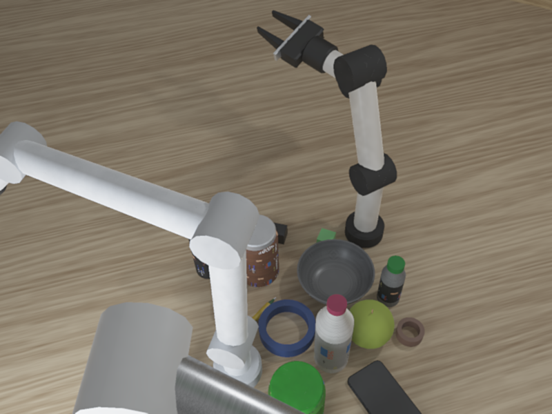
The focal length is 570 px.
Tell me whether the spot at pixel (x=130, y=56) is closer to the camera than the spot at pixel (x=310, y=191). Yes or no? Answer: No.
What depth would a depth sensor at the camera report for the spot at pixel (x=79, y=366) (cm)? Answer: About 98.3 centimetres from the camera.
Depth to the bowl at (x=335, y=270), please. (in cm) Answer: Approximately 109.0 centimetres.
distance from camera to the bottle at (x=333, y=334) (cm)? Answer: Close to 86.2 centimetres.
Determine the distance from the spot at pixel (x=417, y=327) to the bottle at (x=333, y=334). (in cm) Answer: I get 21.5 centimetres.
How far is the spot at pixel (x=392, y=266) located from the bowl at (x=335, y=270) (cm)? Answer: approx 15.5 centimetres
